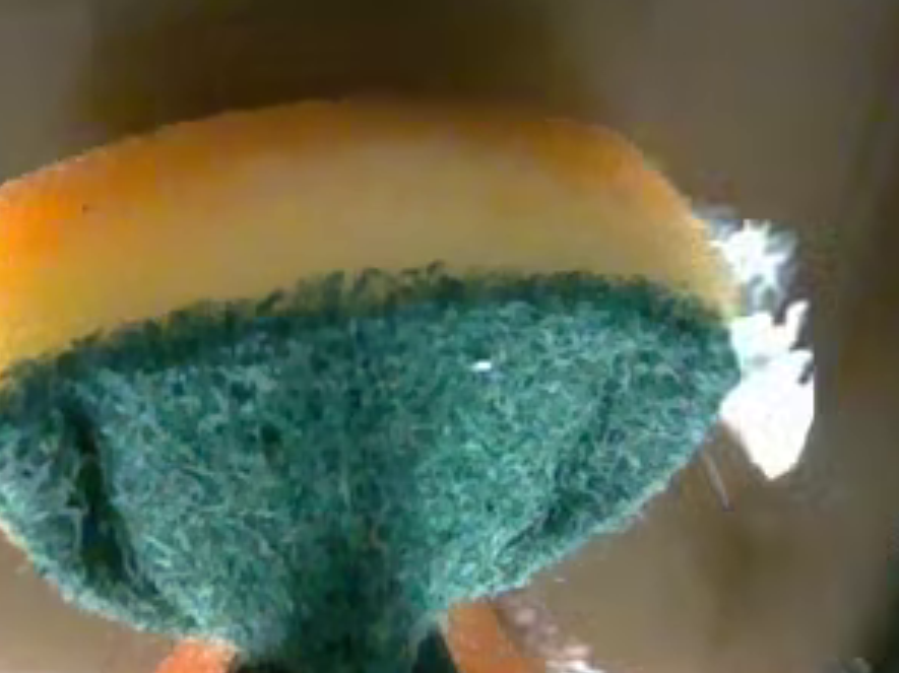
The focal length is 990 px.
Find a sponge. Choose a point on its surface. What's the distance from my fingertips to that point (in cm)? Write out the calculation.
Where the fingertips would meet: at (343, 633), depth ≈ 9.5 cm
Sponge: at (324, 403), depth ≈ 6.5 cm
Ahead = object depth - fingertip depth = 6.5 - 9.5 = -3.0 cm
Right of the fingertips ≈ -0.1 cm
Down from the fingertips ≈ -2.6 cm
Distance = sqrt(ahead^2 + right^2 + down^2) = sqrt((-3.0)^2 + (-0.1)^2 + (-2.6)^2) = 4.0 cm
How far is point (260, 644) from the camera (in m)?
0.074
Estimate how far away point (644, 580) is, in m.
0.113
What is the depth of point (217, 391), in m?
0.064
